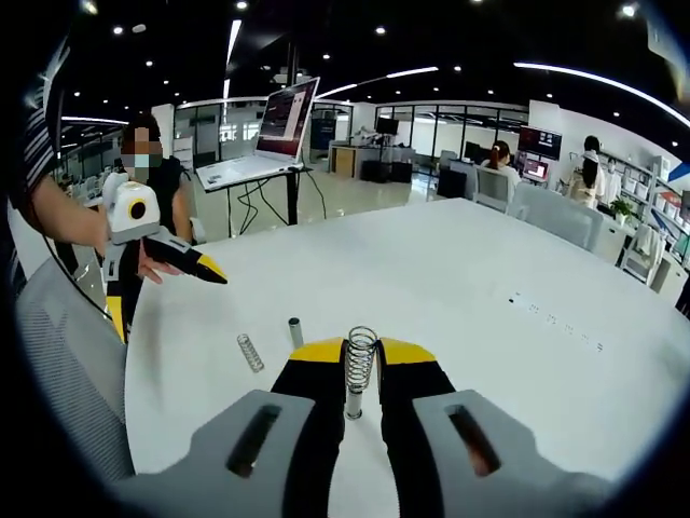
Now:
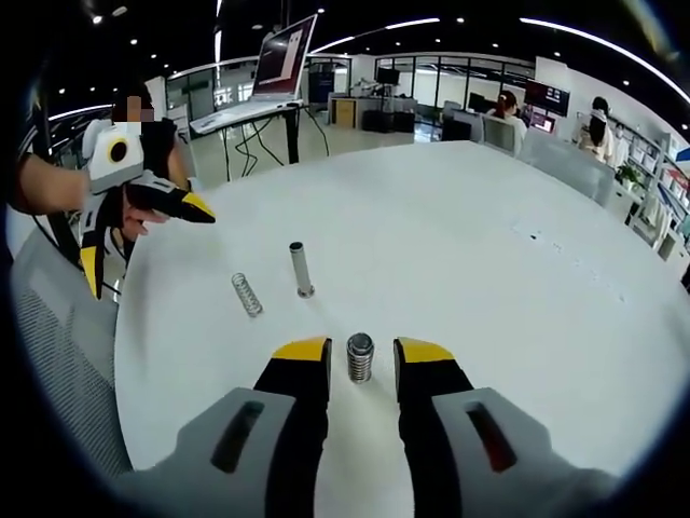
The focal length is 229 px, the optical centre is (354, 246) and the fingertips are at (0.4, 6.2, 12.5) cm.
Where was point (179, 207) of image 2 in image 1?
[194, 267]
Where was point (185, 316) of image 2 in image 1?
[196, 363]
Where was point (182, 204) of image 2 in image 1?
[197, 265]
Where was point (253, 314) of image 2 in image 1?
[256, 370]
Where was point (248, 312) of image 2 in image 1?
[251, 368]
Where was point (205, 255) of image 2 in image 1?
[213, 310]
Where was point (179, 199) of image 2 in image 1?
[194, 260]
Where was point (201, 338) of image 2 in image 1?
[210, 383]
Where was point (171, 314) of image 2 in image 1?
[183, 359]
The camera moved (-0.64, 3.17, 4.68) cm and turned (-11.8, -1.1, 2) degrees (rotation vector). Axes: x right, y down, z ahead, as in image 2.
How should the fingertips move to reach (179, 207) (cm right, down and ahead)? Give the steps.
Same point in image 1: (194, 267)
Lens distortion: too large to triangulate
Estimated depth ≈ 19.0 cm
Right of the camera ≈ -18.8 cm
Down from the camera ≈ -4.2 cm
Offset = (right, down, depth) - fingertips = (-18.8, -4.2, 19.0) - (0.4, 6.2, 12.5) = (-19.2, -10.4, 6.5) cm
Is that point where the fingertips would close? no
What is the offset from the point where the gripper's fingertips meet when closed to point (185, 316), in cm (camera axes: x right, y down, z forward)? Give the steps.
Same point in image 1: (196, 363)
Lens distortion: too large to triangulate
Estimated depth ≈ 18.3 cm
Right of the camera ≈ -17.7 cm
Down from the camera ≈ 7.4 cm
Offset = (right, down, depth) - fingertips = (-17.7, 7.4, 18.3) - (0.4, 6.2, 12.5) = (-18.1, 1.2, 5.8) cm
Is that point where the fingertips would close? no
